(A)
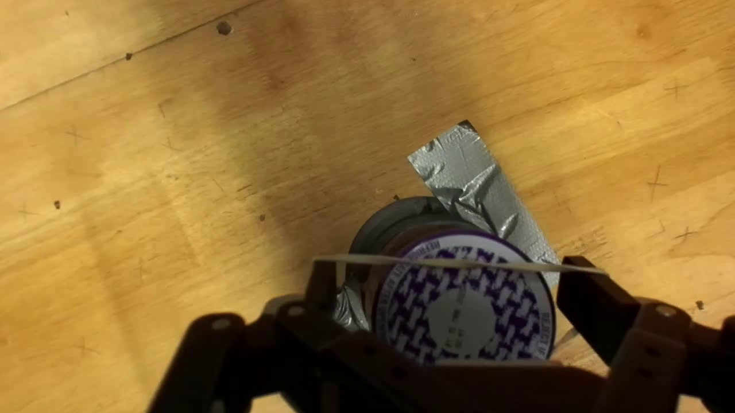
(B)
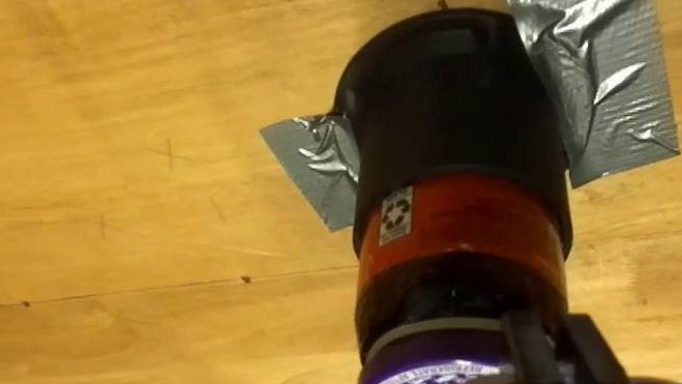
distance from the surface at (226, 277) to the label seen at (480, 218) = 22.1 centimeters
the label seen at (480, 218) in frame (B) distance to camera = 23.1 centimeters
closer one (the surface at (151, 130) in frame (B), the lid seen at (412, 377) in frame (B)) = the lid seen at (412, 377) in frame (B)
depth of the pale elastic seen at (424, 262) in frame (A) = 16.0 centimeters
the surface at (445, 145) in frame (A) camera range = 27.9 centimeters
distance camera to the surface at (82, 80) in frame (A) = 28.6 centimeters
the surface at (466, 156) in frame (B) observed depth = 24.8 centimeters
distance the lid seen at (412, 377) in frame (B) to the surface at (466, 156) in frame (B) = 8.1 centimeters
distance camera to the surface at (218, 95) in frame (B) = 32.3 centimeters
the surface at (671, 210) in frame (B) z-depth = 34.8 centimeters
